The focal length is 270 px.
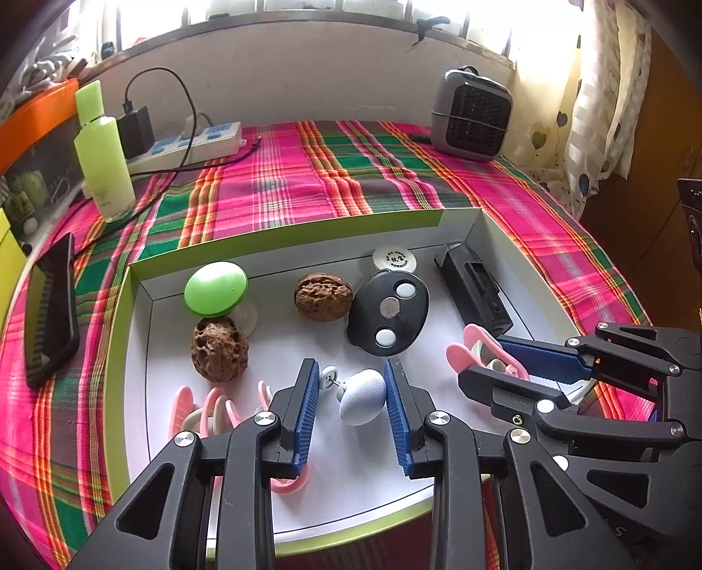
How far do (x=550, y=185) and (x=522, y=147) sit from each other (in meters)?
0.119

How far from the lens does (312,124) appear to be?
0.359 meters

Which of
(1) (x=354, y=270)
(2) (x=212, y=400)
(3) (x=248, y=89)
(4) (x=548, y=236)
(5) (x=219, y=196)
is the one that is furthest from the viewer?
(3) (x=248, y=89)

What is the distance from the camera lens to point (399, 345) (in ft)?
0.411

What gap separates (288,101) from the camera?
0.394 metres

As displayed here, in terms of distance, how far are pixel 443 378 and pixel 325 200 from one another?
0.167 meters

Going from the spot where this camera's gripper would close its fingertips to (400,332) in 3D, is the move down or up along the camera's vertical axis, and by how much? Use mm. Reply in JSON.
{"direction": "up", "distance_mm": 18}

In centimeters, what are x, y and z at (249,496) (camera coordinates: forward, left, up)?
(4.7, 2.3, -4.6)

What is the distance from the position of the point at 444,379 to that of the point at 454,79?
0.354 meters

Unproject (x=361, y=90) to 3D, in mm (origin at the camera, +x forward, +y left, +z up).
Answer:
(410, -21, 400)

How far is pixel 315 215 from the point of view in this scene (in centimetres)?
20.5

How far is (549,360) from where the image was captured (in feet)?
0.336

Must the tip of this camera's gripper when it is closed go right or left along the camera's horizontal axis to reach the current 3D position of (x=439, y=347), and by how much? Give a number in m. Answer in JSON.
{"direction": "right", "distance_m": 0.049}

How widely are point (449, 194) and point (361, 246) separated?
14.0cm

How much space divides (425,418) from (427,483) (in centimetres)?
5.2

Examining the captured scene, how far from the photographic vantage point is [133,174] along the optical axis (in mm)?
229

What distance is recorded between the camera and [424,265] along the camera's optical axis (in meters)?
0.178

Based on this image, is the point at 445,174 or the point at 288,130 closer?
the point at 445,174

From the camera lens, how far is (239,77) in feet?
1.074

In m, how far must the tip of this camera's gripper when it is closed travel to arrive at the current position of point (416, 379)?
0.034

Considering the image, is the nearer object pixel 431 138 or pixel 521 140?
pixel 431 138

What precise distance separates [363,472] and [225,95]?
0.554 metres

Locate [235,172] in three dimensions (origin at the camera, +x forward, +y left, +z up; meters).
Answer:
(0.244, 0.122, 0.132)

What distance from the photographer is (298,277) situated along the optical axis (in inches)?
6.42

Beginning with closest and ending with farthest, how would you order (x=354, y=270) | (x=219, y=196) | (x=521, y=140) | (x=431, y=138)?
(x=354, y=270), (x=219, y=196), (x=431, y=138), (x=521, y=140)

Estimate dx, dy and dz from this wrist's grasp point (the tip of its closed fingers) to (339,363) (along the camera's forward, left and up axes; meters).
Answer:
(0.002, 0.005, 0.002)
